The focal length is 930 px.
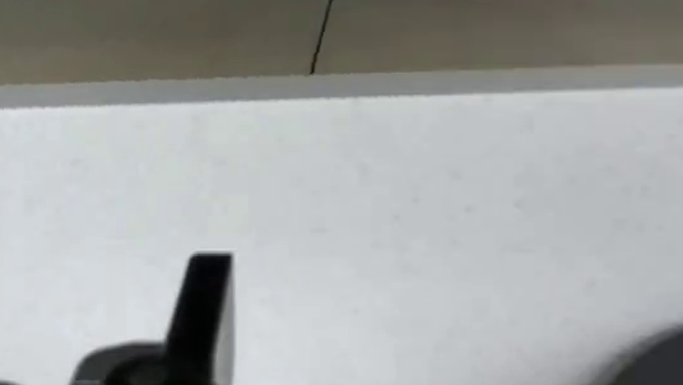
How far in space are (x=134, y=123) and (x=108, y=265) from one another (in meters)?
0.063

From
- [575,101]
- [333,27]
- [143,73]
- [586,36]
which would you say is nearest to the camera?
[575,101]

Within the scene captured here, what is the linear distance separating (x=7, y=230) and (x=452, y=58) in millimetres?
253

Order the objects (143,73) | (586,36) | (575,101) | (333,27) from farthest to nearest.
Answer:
(333,27) > (586,36) > (143,73) > (575,101)

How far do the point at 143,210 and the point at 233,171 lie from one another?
0.041 metres

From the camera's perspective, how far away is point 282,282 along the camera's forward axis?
0.383 metres

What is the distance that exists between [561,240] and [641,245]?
0.032m

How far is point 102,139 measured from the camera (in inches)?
14.41

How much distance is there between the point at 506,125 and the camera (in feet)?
1.180

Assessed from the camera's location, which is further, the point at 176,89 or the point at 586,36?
the point at 586,36

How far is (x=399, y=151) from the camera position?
364mm

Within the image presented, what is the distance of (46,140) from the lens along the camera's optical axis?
1.203 ft

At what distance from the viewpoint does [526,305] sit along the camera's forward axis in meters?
0.383

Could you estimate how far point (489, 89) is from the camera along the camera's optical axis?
35.9cm

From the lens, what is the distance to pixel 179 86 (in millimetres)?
379

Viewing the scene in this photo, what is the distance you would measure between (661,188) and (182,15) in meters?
0.428

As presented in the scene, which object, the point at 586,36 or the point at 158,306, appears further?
the point at 586,36

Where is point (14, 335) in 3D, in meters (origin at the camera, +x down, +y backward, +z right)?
(0.061, -0.395, -0.140)

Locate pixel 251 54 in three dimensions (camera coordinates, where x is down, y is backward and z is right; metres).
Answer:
(-0.082, -0.550, -0.053)

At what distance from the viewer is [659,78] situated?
0.362 meters

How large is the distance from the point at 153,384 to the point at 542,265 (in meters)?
0.284

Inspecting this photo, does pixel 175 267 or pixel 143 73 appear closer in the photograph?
pixel 175 267

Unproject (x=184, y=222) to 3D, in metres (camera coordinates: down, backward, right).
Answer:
(0.012, -0.376, -0.064)
